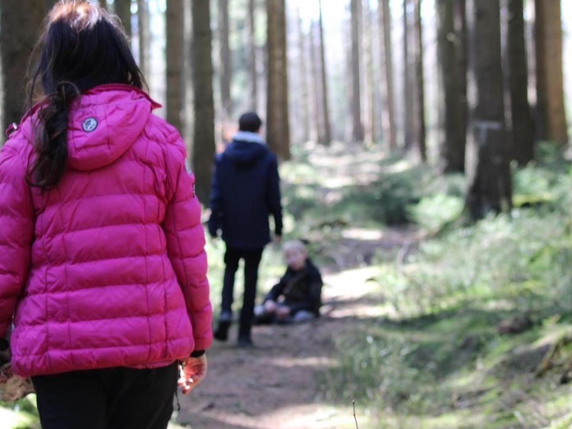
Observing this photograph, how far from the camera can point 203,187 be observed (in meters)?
15.1

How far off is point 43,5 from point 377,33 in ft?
173

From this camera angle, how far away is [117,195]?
2.52m

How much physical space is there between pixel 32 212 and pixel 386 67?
39210mm

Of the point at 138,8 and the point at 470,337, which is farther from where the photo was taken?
the point at 138,8

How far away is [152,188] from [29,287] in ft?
1.55

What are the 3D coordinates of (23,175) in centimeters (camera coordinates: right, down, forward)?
(-78, -12, 248)

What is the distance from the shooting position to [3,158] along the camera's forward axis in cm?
255

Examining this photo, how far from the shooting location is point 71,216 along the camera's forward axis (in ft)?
8.11

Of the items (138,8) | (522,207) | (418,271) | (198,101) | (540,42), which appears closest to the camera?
(418,271)

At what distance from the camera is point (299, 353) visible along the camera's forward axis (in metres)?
7.92

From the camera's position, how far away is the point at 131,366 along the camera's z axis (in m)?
2.53

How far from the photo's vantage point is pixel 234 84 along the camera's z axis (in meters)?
68.7

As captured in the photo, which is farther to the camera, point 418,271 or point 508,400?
point 418,271

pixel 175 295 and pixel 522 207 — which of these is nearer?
pixel 175 295

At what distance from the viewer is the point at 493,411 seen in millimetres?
5558

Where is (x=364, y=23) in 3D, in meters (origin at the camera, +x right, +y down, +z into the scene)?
(4.55, -11.10, 49.25)

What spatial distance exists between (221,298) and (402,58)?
3396 centimetres

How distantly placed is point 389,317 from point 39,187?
6501 millimetres

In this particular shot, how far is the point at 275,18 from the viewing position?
23.7 meters

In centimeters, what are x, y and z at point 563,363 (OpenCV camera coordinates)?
(183, 98, 556)

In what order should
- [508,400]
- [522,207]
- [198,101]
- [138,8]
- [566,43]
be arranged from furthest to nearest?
[566,43], [138,8], [198,101], [522,207], [508,400]

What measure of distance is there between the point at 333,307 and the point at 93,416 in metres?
7.28
